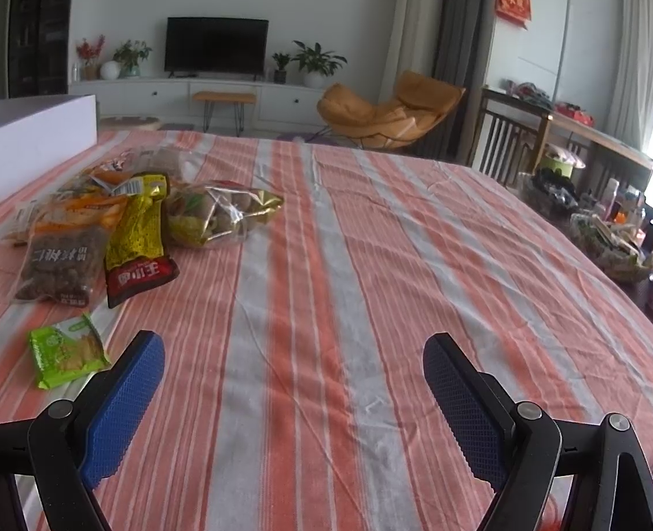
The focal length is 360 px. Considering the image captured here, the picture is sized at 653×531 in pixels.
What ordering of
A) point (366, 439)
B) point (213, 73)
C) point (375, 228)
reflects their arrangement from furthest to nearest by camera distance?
1. point (213, 73)
2. point (375, 228)
3. point (366, 439)

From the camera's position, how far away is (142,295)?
0.848 ft

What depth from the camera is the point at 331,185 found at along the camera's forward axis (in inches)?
20.68

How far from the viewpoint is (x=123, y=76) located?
240.7cm

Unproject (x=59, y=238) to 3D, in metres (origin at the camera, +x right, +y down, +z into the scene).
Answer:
(-0.232, -0.020, 0.250)

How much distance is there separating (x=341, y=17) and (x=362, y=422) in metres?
3.133

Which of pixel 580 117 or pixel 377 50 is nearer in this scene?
pixel 580 117

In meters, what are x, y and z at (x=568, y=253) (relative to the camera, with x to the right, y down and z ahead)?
(0.378, -0.010, 0.465)

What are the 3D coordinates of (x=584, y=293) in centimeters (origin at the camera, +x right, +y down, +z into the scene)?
(33.3, 4.3, 37.1)

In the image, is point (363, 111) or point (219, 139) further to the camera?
point (363, 111)

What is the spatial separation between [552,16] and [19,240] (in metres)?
3.225

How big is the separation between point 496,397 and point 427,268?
0.964 ft

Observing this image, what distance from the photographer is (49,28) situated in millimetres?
1927

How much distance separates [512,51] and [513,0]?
15.73 inches

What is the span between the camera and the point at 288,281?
0.310 m

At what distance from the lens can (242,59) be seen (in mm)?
2549

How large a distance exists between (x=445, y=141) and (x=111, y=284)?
267.8 centimetres

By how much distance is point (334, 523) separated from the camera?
0.478ft

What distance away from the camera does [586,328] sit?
0.312 meters

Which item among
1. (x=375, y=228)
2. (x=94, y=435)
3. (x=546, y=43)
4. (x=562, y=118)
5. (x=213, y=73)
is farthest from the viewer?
(x=213, y=73)

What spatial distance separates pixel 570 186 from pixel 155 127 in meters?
2.687

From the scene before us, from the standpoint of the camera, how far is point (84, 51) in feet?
7.178

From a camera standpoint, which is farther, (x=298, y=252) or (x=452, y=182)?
(x=452, y=182)
